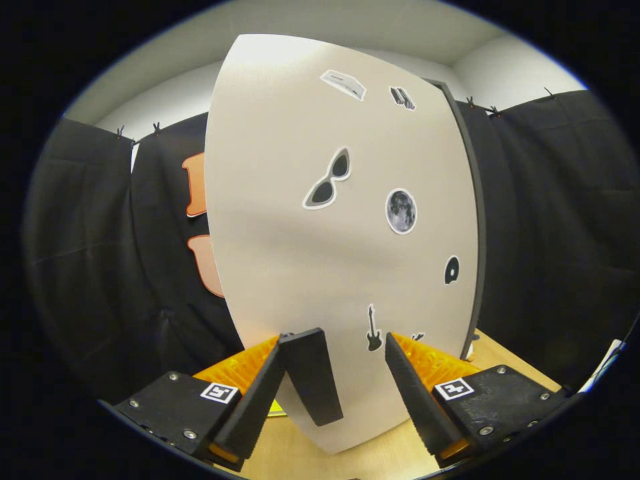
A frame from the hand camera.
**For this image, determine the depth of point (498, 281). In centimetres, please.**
Looks like 75.1 cm.

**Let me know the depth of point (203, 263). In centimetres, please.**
Looks like 73.0 cm.

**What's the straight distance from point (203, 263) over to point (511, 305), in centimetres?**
Close to 142.7 cm.

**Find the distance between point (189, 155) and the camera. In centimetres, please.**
Close to 75.5 cm.

